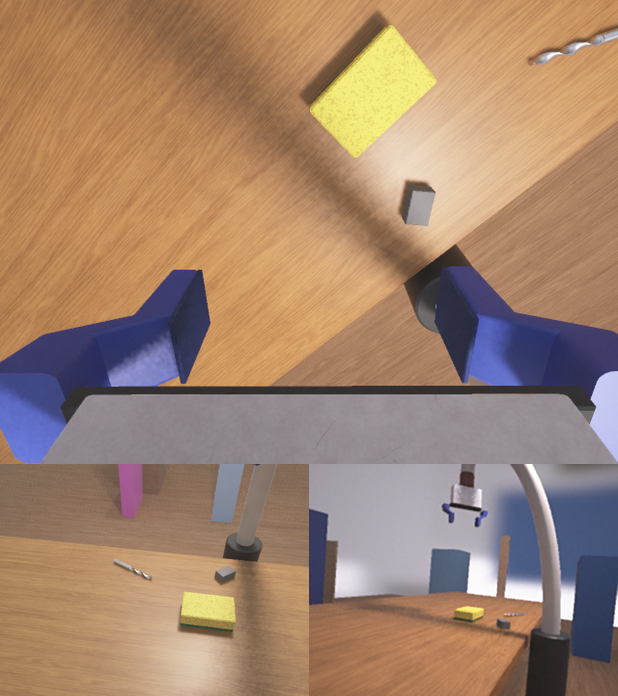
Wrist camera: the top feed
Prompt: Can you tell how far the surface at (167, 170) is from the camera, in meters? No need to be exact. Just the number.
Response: 0.40

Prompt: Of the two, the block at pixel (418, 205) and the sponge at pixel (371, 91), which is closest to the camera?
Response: sponge

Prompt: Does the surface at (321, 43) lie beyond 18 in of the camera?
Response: No.

